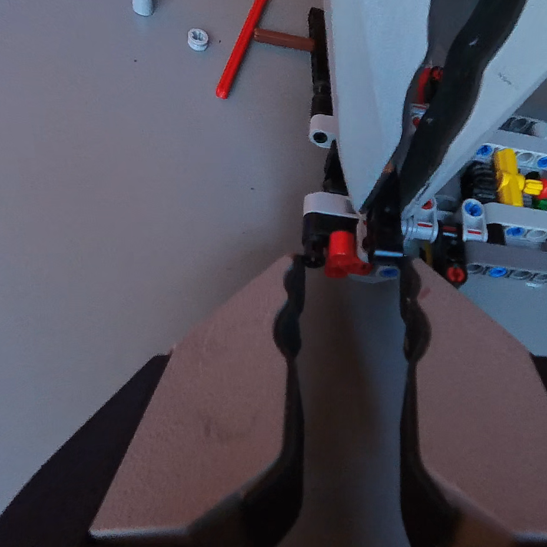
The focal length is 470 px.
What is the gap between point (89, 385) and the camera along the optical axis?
0.465 feet

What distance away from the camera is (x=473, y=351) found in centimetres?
8.9

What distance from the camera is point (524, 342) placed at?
0.174 m

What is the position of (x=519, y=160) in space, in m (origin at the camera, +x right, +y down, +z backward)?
(0.087, -0.039, -0.156)

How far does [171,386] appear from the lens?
0.090 metres

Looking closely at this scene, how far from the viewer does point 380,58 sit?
99mm

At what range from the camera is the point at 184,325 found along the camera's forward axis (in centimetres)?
15.3

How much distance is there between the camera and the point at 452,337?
0.306 ft

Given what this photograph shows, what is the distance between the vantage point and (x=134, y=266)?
0.158 m

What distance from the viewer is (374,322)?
0.165 meters
